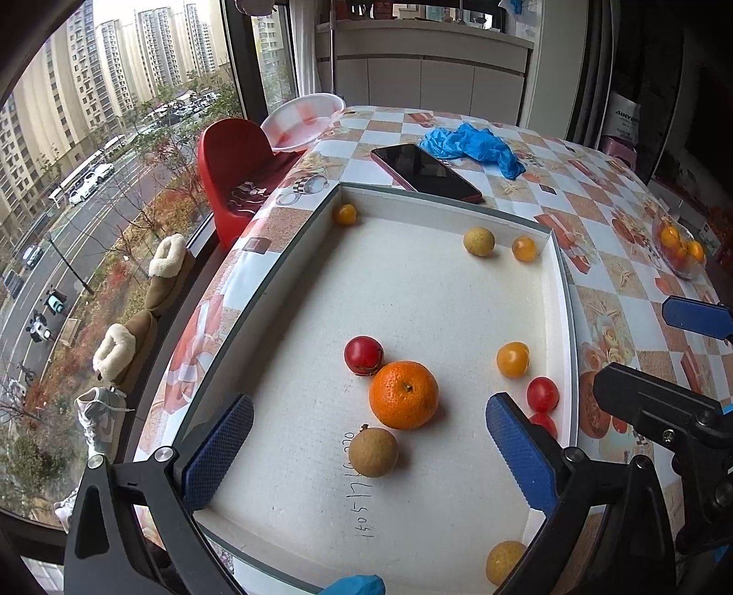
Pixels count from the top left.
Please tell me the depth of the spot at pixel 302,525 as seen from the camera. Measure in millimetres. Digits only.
119
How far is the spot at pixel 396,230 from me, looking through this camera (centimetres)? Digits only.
25.3
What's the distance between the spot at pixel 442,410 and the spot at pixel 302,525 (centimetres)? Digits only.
10.6
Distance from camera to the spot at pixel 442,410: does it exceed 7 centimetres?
yep
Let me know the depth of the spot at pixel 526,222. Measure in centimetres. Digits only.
21.7
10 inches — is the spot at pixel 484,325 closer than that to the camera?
yep
